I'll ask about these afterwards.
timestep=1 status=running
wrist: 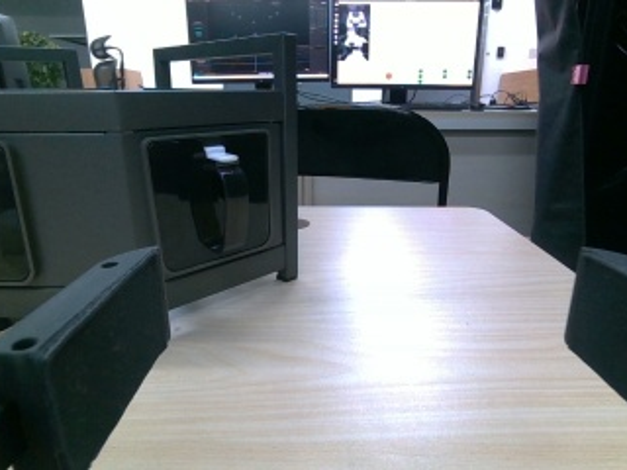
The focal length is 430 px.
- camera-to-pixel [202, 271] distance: 18.9 centimeters
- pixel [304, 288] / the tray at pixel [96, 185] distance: 11.0 centimeters
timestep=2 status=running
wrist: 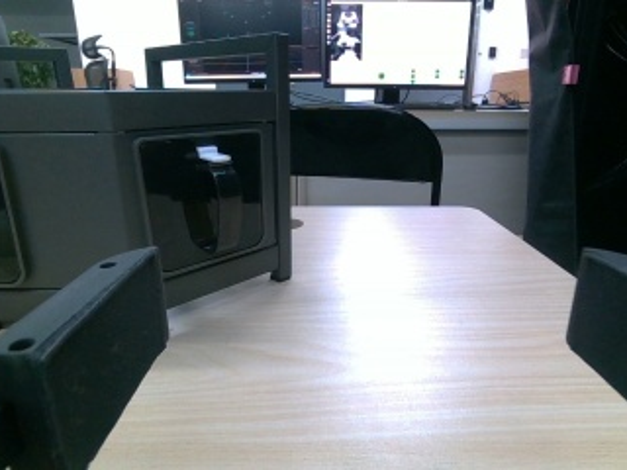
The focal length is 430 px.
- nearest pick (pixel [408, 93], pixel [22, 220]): pixel [22, 220]
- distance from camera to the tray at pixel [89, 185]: 15.7 centimeters
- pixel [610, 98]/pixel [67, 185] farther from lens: pixel [610, 98]
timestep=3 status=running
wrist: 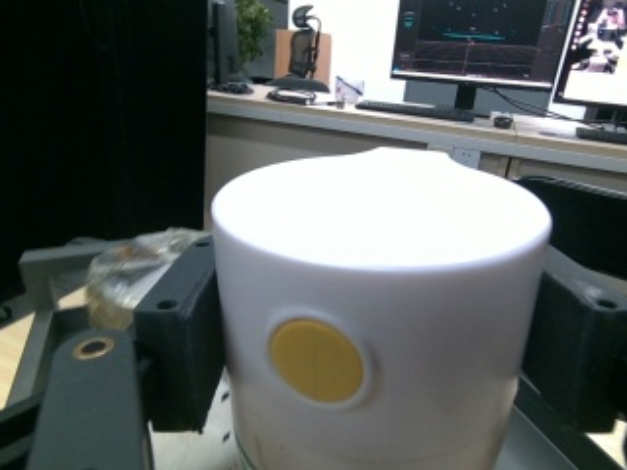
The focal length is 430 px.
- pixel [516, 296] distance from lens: 6.8 centimeters
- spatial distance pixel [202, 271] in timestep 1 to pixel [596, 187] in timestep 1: 139.6 centimeters
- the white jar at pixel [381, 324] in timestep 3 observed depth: 6.2 centimeters
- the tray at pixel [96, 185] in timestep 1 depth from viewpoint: 15.8 centimeters
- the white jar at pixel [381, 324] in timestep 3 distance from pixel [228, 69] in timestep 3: 217.2 centimeters
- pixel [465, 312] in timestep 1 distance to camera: 19.6 centimeters
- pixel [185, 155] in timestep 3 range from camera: 150.0 centimeters
